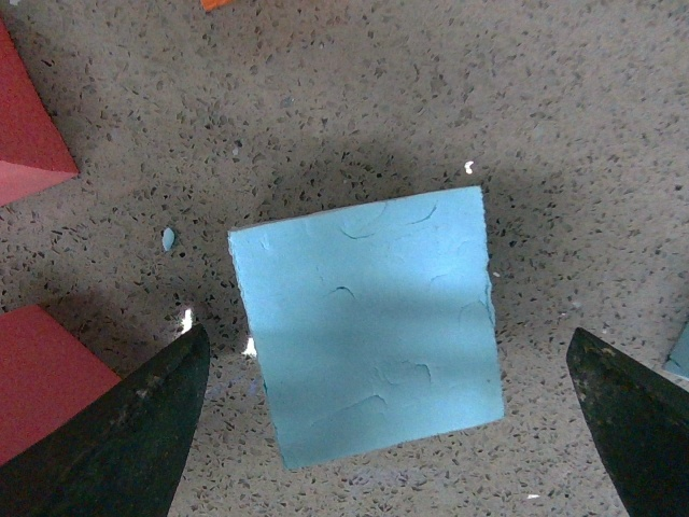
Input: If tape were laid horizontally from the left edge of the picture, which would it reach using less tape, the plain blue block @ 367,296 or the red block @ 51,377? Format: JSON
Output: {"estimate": "the red block"}
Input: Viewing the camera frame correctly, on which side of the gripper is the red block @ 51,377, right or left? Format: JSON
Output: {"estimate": "left"}
